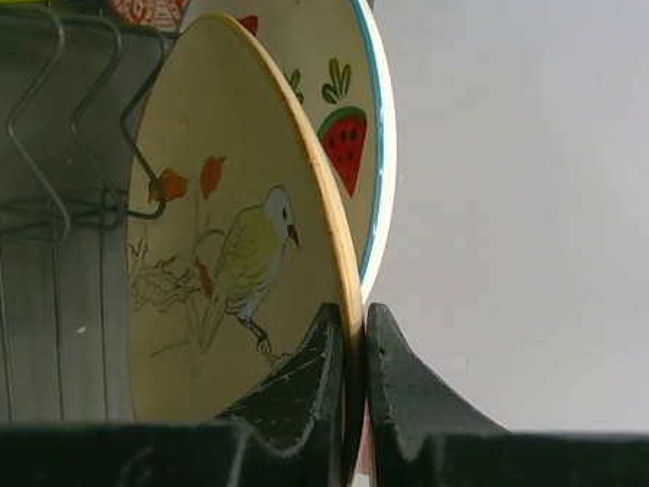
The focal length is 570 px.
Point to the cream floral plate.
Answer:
[222,252]

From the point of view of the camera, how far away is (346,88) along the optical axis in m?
0.217

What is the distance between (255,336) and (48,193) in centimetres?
16.9

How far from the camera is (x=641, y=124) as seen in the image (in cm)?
54.8

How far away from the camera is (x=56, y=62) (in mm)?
286

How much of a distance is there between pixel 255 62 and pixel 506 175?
19.33 inches

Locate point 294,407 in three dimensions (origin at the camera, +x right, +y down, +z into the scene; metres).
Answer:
(-0.004, 0.024, 0.084)

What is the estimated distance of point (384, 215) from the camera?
20.1cm

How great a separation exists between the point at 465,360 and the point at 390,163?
517 millimetres

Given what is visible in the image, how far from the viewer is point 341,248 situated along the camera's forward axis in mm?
127

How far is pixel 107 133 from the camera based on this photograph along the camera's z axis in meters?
0.327

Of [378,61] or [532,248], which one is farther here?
[532,248]

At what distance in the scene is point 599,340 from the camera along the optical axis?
0.596m

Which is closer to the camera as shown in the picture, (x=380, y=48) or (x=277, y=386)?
(x=277, y=386)

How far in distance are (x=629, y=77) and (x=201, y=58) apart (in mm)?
505

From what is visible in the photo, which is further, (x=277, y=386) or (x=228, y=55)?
(x=228, y=55)

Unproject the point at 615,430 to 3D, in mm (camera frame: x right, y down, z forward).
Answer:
(324, 208, 601)

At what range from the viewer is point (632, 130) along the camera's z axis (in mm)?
553
